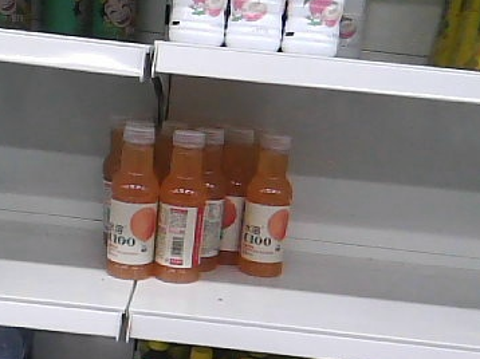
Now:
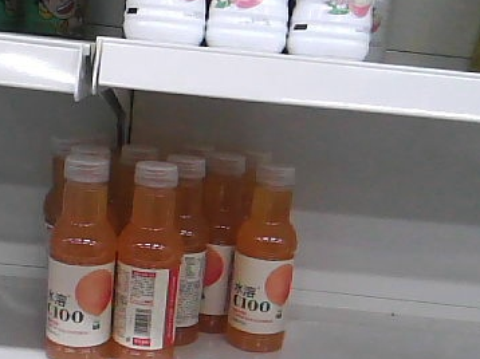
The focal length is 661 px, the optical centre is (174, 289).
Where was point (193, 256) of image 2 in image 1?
[214, 202]
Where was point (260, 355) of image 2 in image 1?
[264, 279]
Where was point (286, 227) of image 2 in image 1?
[284, 181]
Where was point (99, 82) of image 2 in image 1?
[156, 70]
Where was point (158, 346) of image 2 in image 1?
[188, 265]
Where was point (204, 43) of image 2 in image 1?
[224, 45]
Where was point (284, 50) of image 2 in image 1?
[280, 49]
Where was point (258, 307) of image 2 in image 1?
[262, 242]
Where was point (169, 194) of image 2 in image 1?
[198, 154]
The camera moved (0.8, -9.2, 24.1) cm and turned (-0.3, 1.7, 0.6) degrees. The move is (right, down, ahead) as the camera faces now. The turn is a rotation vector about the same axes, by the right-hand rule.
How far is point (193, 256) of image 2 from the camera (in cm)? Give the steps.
Same point in image 1: (214, 202)
Lens distortion: small
Corrected for the turn = (214, 202) rotated by (0.3, -1.7, -0.6) degrees = (193, 198)
Parallax in y = 198 − 256 = -58 px
Pixels from centre = 198 − 289 = -91 px
Depth = (focal length × move down − pixels from centre × move ahead) ÷ parallax = (661 × (-9.2) − (-91) × 24.1) ÷ (-58) = (-6081.2 − (-2193.1)) ÷ (-58) = -3888.1 ÷ (-58) = 67.0 cm
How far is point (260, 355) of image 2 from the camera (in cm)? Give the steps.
Same point in image 1: (264, 279)
Lens distortion: small
Corrected for the turn = (264, 279) rotated by (0.3, -1.7, -0.6) degrees = (244, 275)
Parallax in y = 275 − 355 = -80 px
Pixels from centre = 275 − 289 = -14 px
Depth = (focal length × move down − pixels from centre × move ahead) ÷ parallax = (661 × (-9.2) − (-14) × 24.1) ÷ (-80) = (-6081.2 − (-337.4)) ÷ (-80) = -5743.8 ÷ (-80) = 71.8 cm
